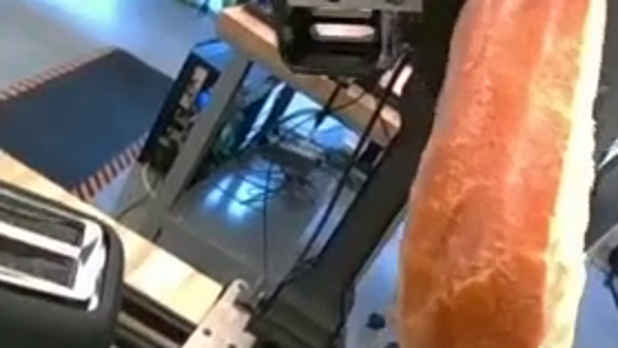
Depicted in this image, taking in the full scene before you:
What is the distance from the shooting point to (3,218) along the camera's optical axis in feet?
1.559

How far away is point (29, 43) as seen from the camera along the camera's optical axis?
9.758ft

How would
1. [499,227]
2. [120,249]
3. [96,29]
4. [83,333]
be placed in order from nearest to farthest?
[499,227]
[83,333]
[120,249]
[96,29]

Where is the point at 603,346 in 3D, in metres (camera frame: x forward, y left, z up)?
(3.035, -1.329, -0.775)

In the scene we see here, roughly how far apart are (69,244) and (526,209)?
44.5cm

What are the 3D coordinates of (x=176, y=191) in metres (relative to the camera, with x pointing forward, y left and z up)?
(2.137, 0.372, -0.057)

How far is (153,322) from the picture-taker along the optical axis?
75.6 cm

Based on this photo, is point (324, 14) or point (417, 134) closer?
point (324, 14)

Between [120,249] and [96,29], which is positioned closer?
[120,249]

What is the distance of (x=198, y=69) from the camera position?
2477mm

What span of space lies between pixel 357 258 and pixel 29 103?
86.24 inches

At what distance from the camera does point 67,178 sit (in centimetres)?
231.2

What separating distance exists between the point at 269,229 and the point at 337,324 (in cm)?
184.9

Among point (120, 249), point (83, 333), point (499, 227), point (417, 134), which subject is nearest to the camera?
point (499, 227)

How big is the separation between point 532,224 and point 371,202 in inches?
21.17

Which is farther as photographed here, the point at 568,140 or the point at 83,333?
the point at 83,333

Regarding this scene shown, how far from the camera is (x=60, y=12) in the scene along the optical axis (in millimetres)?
3408

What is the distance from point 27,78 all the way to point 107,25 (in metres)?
0.887

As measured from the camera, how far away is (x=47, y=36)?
310.0cm

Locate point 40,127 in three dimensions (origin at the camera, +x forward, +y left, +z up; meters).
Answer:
(2.493, 0.858, 0.141)

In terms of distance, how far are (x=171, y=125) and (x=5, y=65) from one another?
66.0 centimetres

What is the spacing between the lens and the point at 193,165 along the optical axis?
2.075m

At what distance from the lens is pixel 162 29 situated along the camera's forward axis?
3.903 meters
